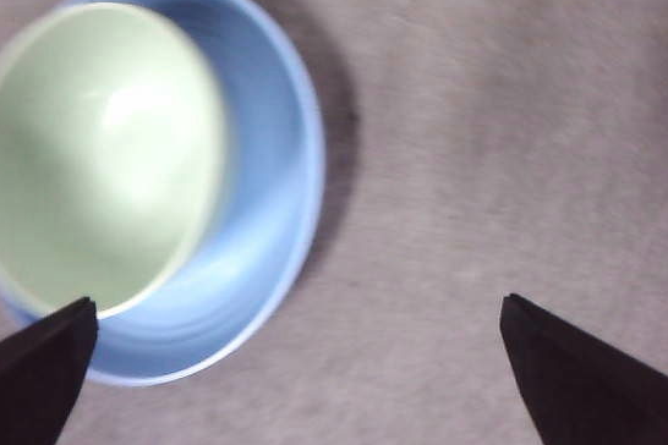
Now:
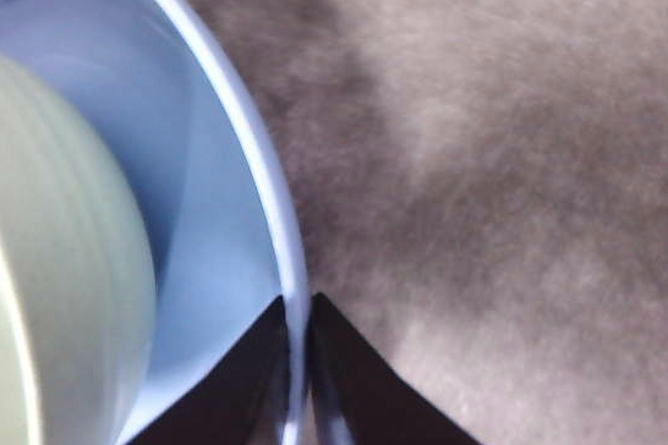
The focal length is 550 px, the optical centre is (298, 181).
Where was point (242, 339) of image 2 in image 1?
on the gripper
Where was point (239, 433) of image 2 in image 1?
on the gripper
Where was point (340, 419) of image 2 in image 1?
on the gripper
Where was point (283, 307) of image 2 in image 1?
on the gripper
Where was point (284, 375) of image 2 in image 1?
on the gripper
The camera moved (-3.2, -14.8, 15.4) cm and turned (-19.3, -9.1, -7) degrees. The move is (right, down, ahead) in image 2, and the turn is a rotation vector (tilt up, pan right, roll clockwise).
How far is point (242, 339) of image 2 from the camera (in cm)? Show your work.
Match in image 1: it moves with the camera, so can't triangulate
Depth ≈ 9.9 cm
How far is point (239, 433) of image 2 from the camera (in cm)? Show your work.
Match in image 1: it moves with the camera, so can't triangulate
Depth ≈ 7.2 cm
